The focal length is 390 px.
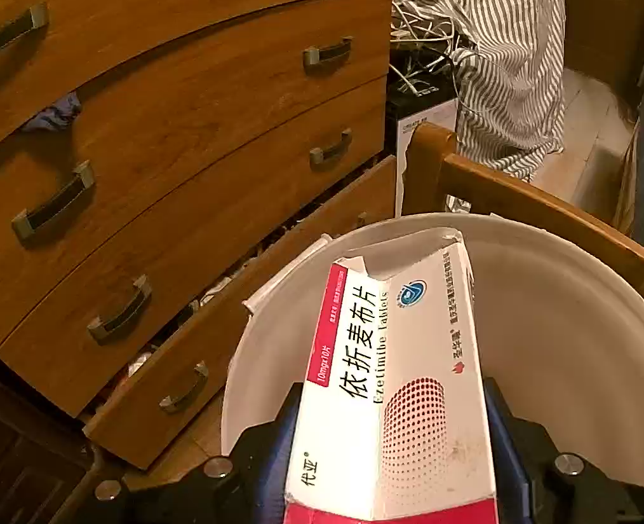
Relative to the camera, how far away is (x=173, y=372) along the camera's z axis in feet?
1.836

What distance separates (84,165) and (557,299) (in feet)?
1.423

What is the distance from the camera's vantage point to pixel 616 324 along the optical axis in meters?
0.176

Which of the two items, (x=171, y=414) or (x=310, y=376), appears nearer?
(x=310, y=376)

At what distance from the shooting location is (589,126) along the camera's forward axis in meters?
1.399

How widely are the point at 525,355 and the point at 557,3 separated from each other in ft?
4.976

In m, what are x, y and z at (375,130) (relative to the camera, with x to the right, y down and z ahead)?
(0.098, -0.262, 0.738)

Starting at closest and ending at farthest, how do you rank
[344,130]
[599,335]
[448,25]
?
[599,335], [344,130], [448,25]

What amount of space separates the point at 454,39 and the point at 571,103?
1.255 m

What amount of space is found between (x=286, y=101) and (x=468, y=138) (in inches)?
23.76

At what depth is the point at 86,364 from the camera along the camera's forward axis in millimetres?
438

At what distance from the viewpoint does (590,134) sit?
1.351 metres

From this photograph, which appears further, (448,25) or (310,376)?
(448,25)

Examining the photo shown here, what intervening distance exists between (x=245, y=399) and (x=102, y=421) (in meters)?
0.450

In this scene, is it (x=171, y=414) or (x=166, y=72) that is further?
(x=171, y=414)

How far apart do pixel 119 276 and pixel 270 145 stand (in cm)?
27.7

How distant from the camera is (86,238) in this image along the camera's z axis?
1.255ft

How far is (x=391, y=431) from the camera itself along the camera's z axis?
94 millimetres

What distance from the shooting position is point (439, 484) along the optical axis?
0.244 feet

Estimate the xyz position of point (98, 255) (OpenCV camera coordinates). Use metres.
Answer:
(-0.264, -0.013, 0.403)

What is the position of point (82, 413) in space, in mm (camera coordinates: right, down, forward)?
(-361, 202, 459)

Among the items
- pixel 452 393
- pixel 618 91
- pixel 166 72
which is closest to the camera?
pixel 452 393

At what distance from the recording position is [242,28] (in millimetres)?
405
